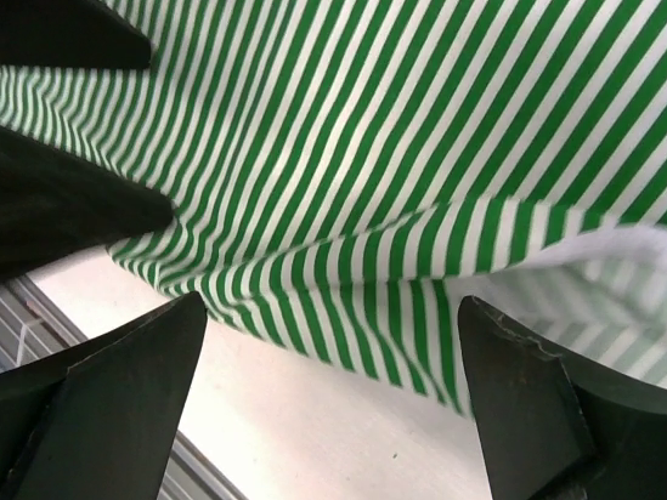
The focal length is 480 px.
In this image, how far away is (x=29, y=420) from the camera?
0.231 feet

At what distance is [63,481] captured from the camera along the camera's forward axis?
0.08 metres

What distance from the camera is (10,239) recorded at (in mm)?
134

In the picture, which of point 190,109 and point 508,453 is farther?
point 190,109

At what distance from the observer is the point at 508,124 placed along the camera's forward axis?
0.546 ft

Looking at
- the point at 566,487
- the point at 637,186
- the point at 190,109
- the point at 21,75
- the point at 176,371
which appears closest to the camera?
the point at 566,487

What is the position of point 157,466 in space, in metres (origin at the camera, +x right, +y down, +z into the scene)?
(-0.043, 0.053, 0.115)

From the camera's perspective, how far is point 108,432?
0.09 meters

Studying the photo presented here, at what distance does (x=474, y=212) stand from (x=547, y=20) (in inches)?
2.65

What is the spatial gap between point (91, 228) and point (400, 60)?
124 millimetres

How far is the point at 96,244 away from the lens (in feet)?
0.48

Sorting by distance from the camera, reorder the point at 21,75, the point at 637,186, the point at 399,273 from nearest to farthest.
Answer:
the point at 637,186 → the point at 399,273 → the point at 21,75

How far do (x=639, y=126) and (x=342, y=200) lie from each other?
112mm

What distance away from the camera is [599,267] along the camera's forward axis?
0.491 ft

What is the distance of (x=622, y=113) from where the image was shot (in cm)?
14.8

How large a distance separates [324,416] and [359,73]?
0.16 meters

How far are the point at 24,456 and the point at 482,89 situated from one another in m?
0.16

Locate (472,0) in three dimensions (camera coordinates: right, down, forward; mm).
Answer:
(48, -87, 164)

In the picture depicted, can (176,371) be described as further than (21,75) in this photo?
No

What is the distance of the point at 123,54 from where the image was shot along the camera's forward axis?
198mm

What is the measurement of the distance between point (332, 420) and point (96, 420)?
6.53 inches

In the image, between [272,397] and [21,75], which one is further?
[21,75]

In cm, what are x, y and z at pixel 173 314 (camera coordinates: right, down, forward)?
(-4.2, 1.7, 12.5)
